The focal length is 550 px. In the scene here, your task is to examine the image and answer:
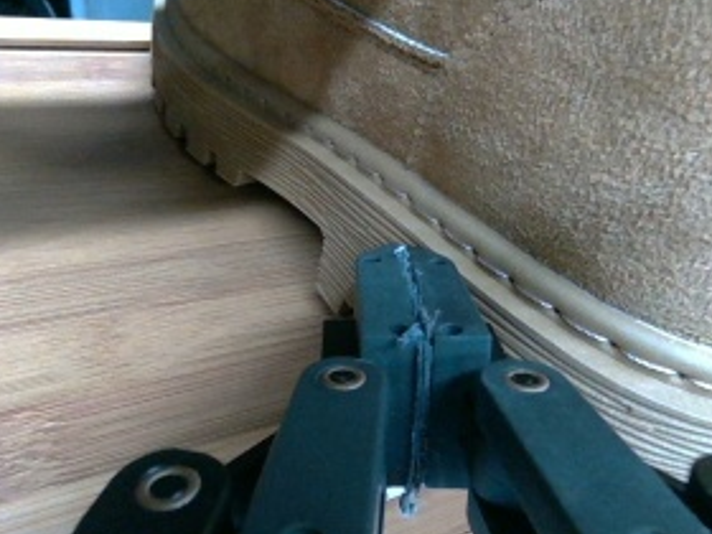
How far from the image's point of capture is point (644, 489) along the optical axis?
0.054 metres

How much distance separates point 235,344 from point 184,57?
98 millimetres

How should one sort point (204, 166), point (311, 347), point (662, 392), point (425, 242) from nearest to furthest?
point (662, 392) < point (425, 242) < point (311, 347) < point (204, 166)

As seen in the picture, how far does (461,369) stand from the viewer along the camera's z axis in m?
0.080

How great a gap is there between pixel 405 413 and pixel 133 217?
4.42 inches

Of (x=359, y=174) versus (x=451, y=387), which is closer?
(x=451, y=387)

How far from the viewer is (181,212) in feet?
0.548

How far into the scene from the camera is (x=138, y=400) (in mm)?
119

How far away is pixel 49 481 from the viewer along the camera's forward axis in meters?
0.103

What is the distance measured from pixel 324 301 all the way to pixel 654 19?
10.1 centimetres

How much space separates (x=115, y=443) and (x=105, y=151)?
0.106m

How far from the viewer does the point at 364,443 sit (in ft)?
0.198

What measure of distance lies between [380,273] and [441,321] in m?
0.018

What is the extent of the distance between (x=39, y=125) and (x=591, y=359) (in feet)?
0.593

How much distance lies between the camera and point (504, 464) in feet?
0.215

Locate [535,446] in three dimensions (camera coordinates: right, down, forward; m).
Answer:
(0.020, 0.020, 0.061)

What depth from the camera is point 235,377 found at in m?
0.129

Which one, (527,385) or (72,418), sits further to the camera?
(72,418)

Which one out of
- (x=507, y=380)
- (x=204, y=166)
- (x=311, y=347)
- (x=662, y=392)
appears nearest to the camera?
(x=507, y=380)

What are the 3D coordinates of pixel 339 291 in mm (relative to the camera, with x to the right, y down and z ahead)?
(-4, 6, 145)

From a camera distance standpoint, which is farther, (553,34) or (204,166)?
(204,166)

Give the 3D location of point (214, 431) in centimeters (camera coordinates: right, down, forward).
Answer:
(-3.0, 3.5, 11.7)

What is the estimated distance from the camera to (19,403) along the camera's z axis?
11.2cm
